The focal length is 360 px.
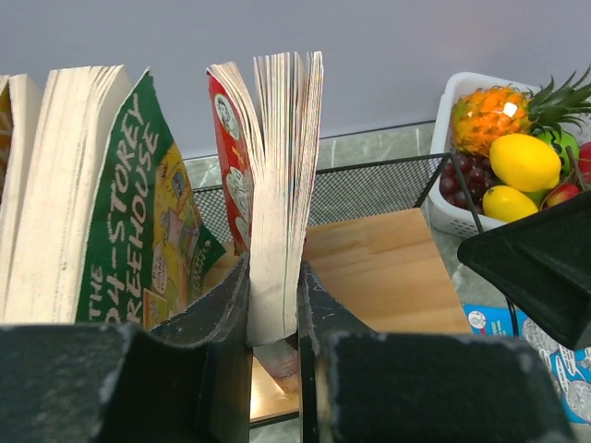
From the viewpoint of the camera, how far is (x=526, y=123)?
1.594 feet

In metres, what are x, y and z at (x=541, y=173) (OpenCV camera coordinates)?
(0.305, -0.063, 0.440)

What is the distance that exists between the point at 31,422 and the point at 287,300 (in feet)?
0.306

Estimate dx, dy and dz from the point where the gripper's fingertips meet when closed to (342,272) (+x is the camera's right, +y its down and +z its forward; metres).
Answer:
(0.049, 0.026, 0.176)

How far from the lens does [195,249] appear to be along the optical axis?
0.282m

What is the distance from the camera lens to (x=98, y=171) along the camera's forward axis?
0.140 metres

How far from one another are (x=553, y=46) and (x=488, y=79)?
106mm

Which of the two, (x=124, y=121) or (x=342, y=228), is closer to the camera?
(x=124, y=121)

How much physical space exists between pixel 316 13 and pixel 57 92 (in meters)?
0.343

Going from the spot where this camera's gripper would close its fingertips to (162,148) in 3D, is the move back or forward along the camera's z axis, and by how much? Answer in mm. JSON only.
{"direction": "forward", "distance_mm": 57}

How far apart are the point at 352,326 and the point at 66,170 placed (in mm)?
121

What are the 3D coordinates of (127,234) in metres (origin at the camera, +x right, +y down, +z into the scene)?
(-0.073, 0.005, 0.159)

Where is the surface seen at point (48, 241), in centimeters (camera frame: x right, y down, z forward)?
(-8.4, 0.6, 12.2)

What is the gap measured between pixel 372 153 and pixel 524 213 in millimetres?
244

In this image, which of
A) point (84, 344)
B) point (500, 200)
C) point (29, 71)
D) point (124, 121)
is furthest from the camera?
point (500, 200)

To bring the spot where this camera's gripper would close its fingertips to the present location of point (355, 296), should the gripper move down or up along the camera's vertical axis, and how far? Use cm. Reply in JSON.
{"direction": "down", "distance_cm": 4.6}

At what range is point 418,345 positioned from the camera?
3.3 cm

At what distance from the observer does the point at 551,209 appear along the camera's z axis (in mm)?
162

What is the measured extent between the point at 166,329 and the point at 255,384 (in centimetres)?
22.7

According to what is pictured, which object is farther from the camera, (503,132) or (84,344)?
(503,132)

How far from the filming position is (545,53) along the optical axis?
0.540 meters

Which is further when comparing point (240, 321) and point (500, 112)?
point (500, 112)

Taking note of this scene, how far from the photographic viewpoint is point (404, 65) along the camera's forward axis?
51.6 cm

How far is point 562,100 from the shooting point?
1.599ft

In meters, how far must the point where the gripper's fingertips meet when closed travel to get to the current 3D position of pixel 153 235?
0.082

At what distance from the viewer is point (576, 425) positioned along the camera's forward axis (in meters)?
0.396

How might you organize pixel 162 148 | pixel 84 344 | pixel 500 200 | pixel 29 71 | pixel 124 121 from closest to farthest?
pixel 84 344
pixel 124 121
pixel 162 148
pixel 29 71
pixel 500 200
